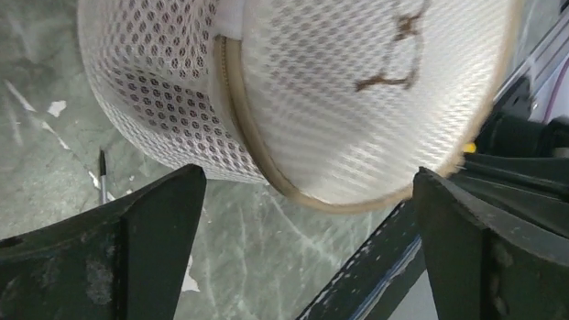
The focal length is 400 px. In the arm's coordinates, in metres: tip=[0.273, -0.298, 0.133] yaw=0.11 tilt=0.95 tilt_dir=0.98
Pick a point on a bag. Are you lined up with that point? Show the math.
Bag: at (299, 29)
Where the gripper would land if it went straight down: (307, 174)
Gap right in the picture ≈ -0.011 m
Gap up in the picture ≈ 0.053 m
Picture right, in the arm's axes = (cos(yaw), sin(yaw)) = (cos(0.11), sin(0.11)) = (0.994, 0.110)
Picture up, in the arm's axes = (-sin(yaw), cos(yaw)) = (-0.110, 0.994)
Move = gap right * picture right + gap up * picture up = -0.011 * (0.994, 0.110) + 0.053 * (-0.110, 0.994) = (-0.017, 0.051) m
Goal = tip + move = (0.273, -0.298) + (-0.017, 0.051) = (0.256, -0.247) m
Length of the move = sqrt((-0.017)^2 + 0.051^2) = 0.054 m
Lined up (within 0.02 m)? 0.054 >= 0.02, so no
